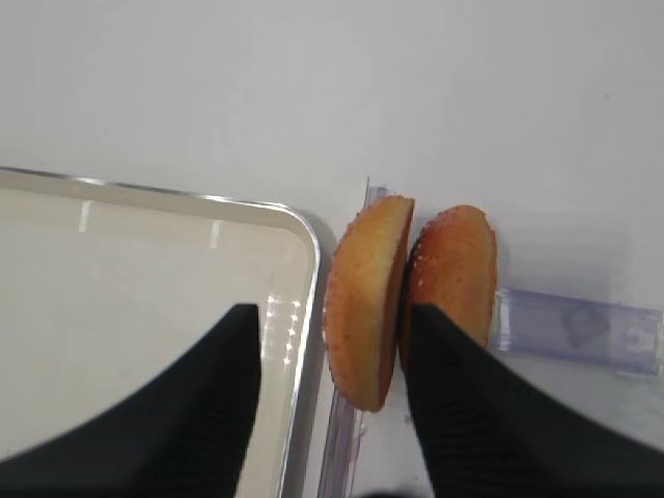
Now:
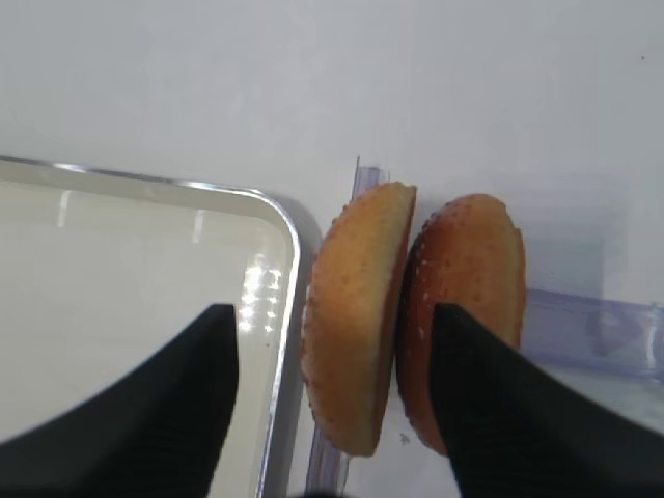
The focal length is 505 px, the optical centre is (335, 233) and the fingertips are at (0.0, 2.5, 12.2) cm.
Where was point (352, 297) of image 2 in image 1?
[363, 278]
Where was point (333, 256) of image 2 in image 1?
[348, 249]
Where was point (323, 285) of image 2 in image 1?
[340, 271]
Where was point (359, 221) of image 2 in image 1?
[368, 222]
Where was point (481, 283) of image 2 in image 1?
[462, 270]
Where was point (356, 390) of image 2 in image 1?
[366, 350]
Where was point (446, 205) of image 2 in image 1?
[438, 215]
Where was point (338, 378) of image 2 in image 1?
[352, 340]
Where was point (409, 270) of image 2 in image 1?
[409, 264]
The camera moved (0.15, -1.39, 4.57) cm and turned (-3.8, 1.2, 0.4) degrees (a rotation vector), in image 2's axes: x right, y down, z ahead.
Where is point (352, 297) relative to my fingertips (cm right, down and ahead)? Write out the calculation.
In image 1: (363, 278)
Lens distortion: small
With the camera's turn undone = (363, 278) rotated by (3.8, -1.2, -0.4) degrees = (353, 244)
Parallax in y = 244 - 297 = -53 px
Pixels from centre = 244 - 233 = 11 px
Depth = (focal length · move down - pixels from centre · move ahead) / parallax = (505 · (-1.39) - 11 · 4.57) / (-53) = (-701.95 - 50.27) / (-53) = -752.22 / (-53) = 14.2 cm
Right of the camera = (x - centre x) · depth / focal length = (352 - 335) · 14.2 / 505 = 0.5 cm
Down from the camera = (y - centre y) · depth / focal length = (297 - 233) · 14.2 / 505 = 1.8 cm
Offset = (right, down, depth) - fingertips = (0.5, 1.8, 14.2) - (0.0, 2.5, 12.2) = (0.5, -0.7, 2.0) cm
Between the fingers? no
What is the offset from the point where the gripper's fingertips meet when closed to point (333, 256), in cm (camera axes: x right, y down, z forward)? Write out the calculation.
In image 1: (348, 249)
Lens distortion: small
With the camera's turn undone = (348, 249) rotated by (3.8, -1.2, -0.4) degrees = (337, 215)
Parallax in y = 215 - 256 = -41 px
Pixels from centre = 215 - 233 = -18 px
Depth = (focal length · move down - pixels from centre · move ahead) / parallax = (505 · (-1.39) - (-18) · 4.57) / (-41) = (-701.95 - (-82.26)) / (-41) = -619.69 / (-41) = 15.1 cm
Right of the camera = (x - centre x) · depth / focal length = (333 - 335) · 15.1 / 505 = -0.1 cm
Down from the camera = (y - centre y) · depth / focal length = (256 - 233) · 15.1 / 505 = 0.7 cm
Offset = (right, down, depth) - fingertips = (-0.1, 0.7, 15.1) - (0.0, 2.5, 12.2) = (-0.1, -1.8, 2.9) cm
Between the fingers? no
